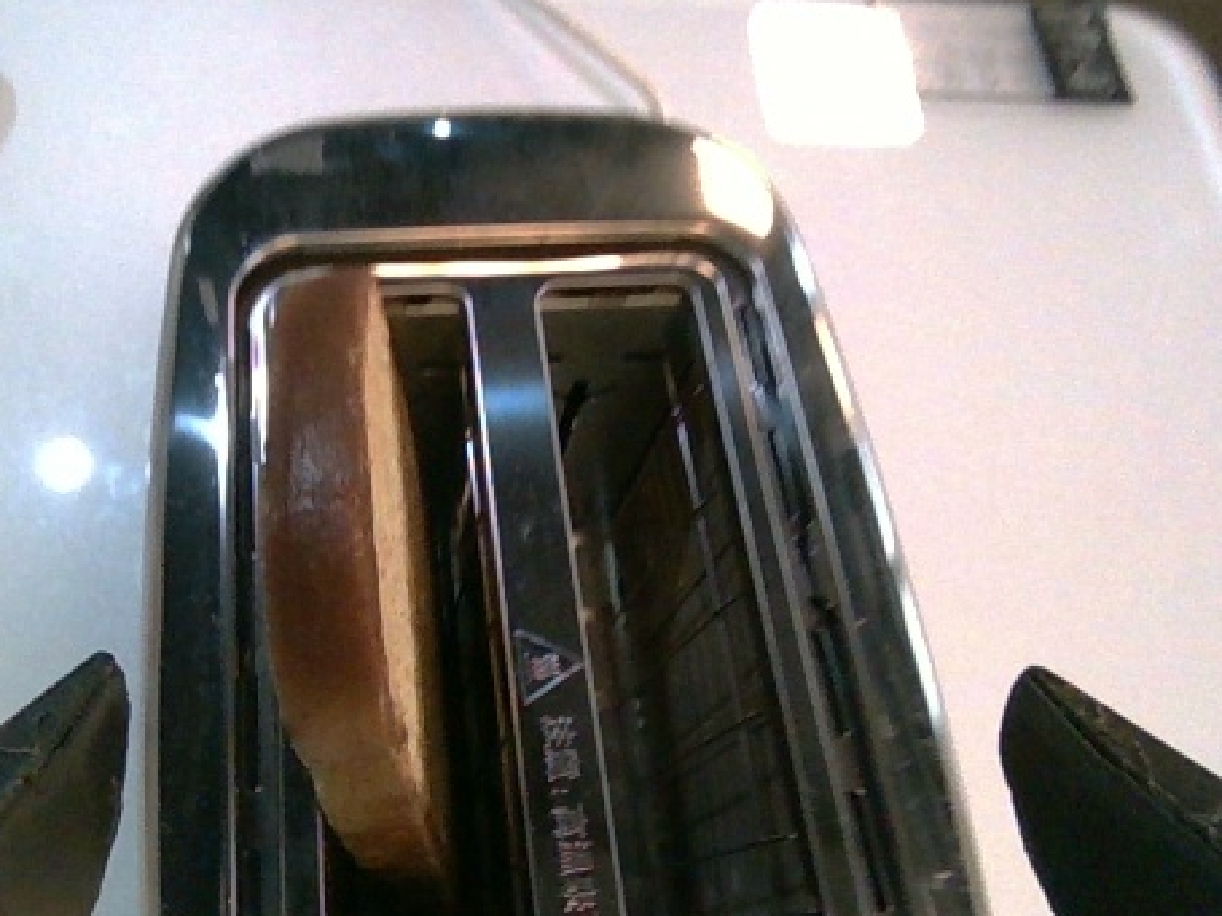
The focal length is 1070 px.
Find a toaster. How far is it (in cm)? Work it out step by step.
Position in the image: (758, 664)
Edges: (162, 604), (911, 604)
Span in pixels = 911 - 162 = 749 px
Physical span: about 15.1 cm
Depth = focal length * physical span / span in pixels = 1070 * 15.1 / 749 = 21.6 cm
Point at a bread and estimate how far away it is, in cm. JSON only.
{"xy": [347, 581], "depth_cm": 16.3}
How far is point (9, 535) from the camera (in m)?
0.41
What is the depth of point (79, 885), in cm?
8.9
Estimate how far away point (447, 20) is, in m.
0.55
